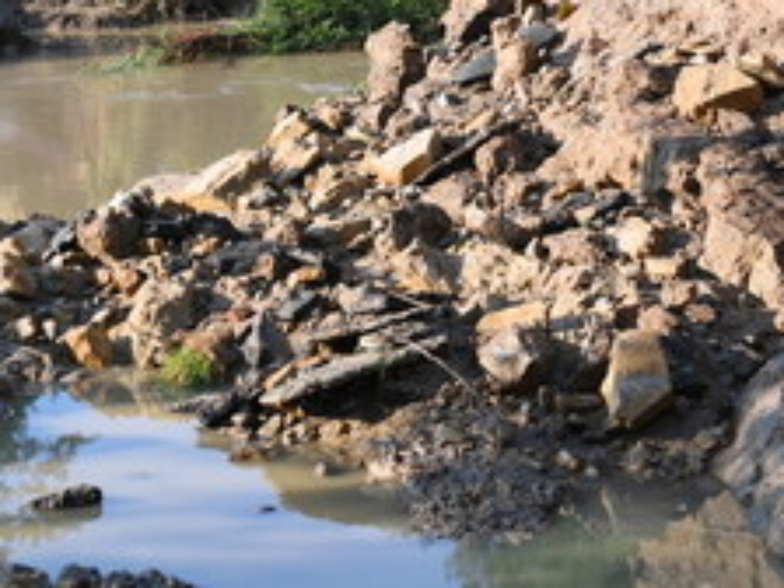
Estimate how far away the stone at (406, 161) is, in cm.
1069.5
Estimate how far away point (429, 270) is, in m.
9.500
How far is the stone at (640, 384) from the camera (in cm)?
785.5
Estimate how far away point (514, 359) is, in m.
8.148
